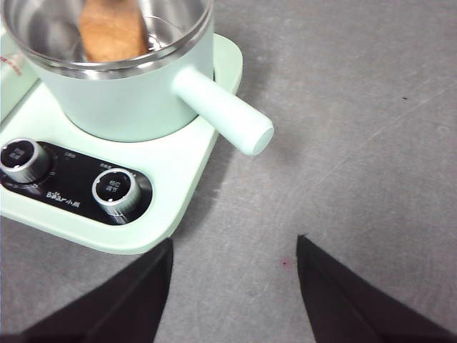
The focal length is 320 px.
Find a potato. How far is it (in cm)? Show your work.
Location: (111, 32)
Edges: (80, 31), (145, 31)
Span in the image = 145 - 80 = 65 px
Physical span ≈ 4.9 cm
Depth = focal length × physical span / span in the image = 320 × 4.9 / 65 = 24.1 cm
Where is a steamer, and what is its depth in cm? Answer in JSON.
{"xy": [128, 100], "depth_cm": 24.8}
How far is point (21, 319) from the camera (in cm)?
27.3
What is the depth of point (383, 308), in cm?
7.5
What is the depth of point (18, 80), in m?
0.303
